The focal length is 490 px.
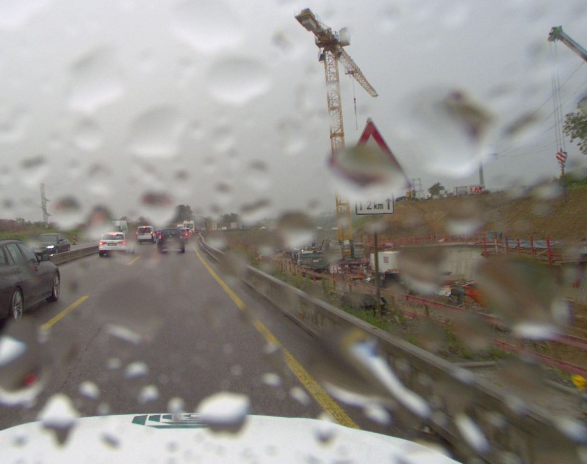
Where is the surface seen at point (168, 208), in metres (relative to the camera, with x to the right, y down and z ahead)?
(-8.00, -1.43, 30.06)

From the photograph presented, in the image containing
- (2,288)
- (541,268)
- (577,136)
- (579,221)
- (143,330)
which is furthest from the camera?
(577,136)

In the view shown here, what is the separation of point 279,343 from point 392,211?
8.38 ft

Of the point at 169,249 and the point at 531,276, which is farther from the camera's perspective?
the point at 531,276

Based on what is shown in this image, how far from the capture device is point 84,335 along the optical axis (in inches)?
257

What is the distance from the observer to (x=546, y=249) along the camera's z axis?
50.0m

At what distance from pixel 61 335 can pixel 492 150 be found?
6610 mm

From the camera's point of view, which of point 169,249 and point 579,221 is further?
point 579,221

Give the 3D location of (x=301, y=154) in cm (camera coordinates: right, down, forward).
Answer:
(3, -117, 778)

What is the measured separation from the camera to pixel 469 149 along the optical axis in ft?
25.3

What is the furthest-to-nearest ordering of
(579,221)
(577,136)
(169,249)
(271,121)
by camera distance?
(577,136) → (579,221) → (169,249) → (271,121)

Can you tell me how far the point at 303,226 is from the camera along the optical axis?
7846mm

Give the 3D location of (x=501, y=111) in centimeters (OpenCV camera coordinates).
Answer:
(265, -162, 763)

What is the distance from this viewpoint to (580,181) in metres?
67.4

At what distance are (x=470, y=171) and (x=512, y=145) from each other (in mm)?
584

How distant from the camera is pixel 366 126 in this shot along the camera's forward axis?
783 centimetres

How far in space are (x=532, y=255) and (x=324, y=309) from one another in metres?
46.1

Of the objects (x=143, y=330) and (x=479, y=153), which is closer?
(x=143, y=330)

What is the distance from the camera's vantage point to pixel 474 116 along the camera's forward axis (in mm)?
7635

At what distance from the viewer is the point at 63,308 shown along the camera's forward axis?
883 cm

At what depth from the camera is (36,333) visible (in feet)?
21.5

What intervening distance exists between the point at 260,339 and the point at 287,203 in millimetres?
2056

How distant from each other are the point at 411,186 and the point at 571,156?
29.3 metres
